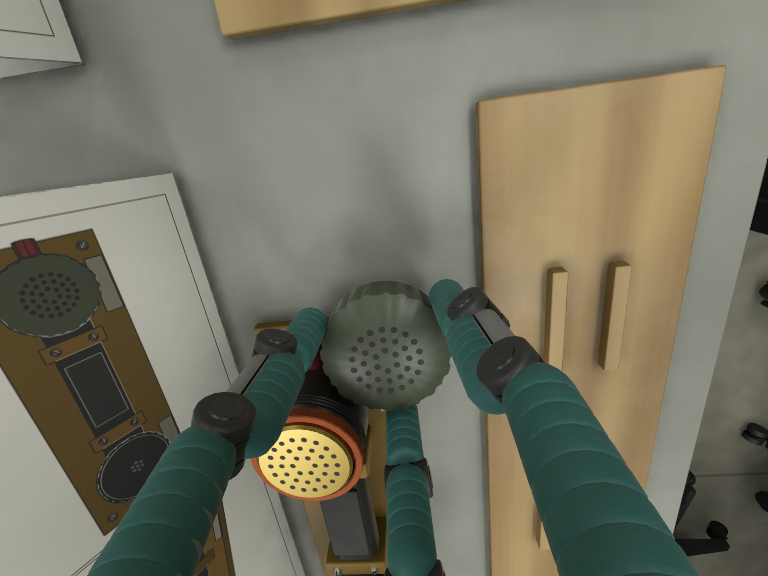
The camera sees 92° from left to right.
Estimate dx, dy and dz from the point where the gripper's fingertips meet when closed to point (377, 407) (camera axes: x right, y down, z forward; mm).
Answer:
(-4, 26, 9)

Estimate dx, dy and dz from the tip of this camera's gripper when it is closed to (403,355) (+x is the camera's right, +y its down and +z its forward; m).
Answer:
(0.008, -0.001, -0.004)

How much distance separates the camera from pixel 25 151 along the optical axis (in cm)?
18.6

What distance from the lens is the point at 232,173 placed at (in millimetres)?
184

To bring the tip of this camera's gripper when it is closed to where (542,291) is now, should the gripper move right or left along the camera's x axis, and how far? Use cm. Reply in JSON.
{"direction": "right", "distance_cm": 8.1}

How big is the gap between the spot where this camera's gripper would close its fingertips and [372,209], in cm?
7.5

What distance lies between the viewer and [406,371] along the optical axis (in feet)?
0.533

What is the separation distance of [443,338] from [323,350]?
0.176ft

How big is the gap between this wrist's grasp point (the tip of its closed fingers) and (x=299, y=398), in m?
0.043

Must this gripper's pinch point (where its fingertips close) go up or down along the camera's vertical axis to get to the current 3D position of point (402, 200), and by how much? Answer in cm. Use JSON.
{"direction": "up", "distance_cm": 7.5}

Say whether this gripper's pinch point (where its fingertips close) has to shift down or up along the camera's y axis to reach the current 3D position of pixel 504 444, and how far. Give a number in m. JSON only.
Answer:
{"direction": "down", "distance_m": 0.067}

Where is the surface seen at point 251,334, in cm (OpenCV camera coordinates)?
(-7.9, 2.8, 22.0)

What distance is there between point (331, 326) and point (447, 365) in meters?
0.055

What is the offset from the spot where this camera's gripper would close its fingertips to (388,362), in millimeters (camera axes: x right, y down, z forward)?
(1, 2, -3)

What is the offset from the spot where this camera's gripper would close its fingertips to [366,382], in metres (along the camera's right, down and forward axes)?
(-0.009, 0.012, 0.000)

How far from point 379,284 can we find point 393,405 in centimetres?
5.7

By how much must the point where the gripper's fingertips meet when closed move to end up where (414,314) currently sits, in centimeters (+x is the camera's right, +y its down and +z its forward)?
(1.2, -1.9, -0.8)

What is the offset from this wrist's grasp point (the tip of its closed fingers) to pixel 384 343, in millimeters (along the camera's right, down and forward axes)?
(-1, -7, -6)

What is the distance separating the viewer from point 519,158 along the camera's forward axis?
0.545ft

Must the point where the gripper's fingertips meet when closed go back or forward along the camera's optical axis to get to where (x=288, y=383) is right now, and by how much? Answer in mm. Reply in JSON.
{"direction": "back", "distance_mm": 50}
